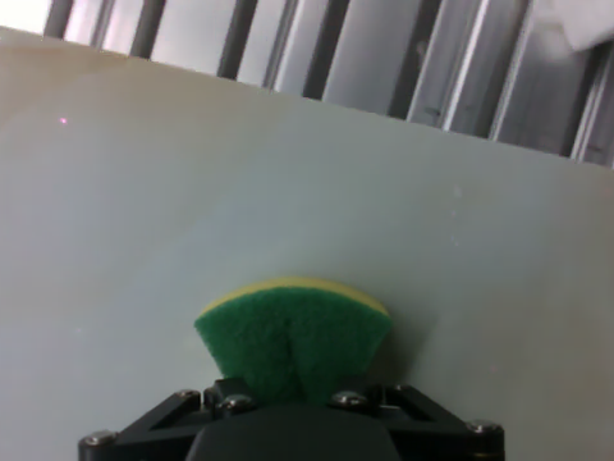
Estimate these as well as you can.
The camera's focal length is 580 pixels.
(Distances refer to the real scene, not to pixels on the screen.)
[INFO] the spot at pixel (8, 420) ↔ the spot at pixel (394, 186) distance: 207 mm.
[INFO] measured depth of the spot at pixel (394, 186): 264 mm.
[INFO] measured depth of the spot at pixel (8, 420): 266 mm.
[INFO] depth at the spot at pixel (97, 91): 261 mm.
[INFO] depth of the spot at pixel (261, 159): 263 mm.
[INFO] camera depth of the spot at pixel (314, 151): 263 mm.
